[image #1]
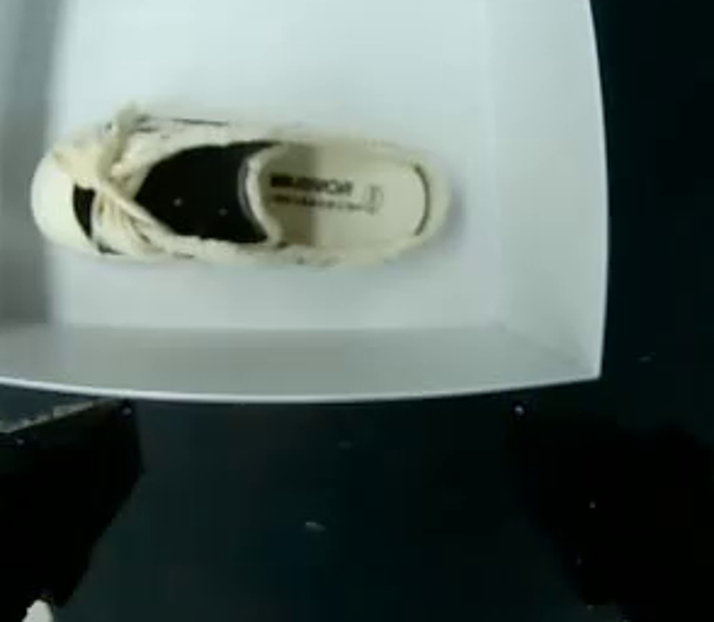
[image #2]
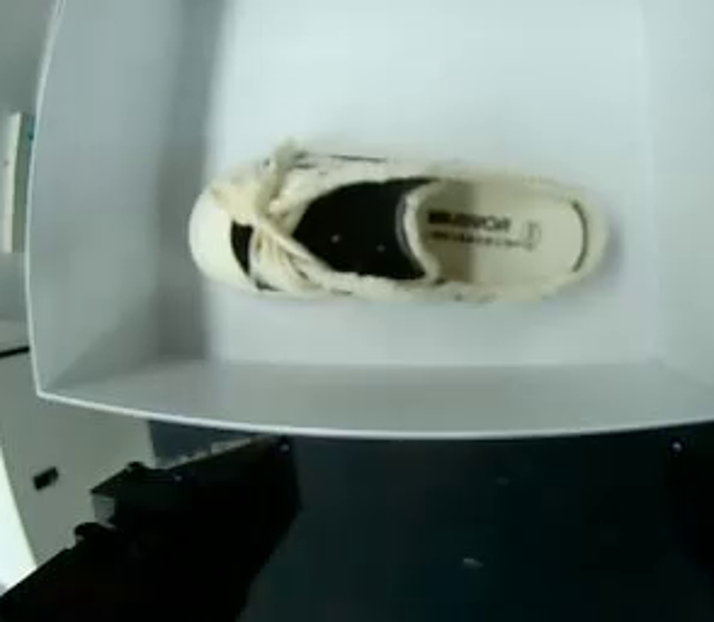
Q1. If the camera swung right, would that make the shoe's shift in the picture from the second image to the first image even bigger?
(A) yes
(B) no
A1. A

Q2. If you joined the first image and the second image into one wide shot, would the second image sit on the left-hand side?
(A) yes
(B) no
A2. A

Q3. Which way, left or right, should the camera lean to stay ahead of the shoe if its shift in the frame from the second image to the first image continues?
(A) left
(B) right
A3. A

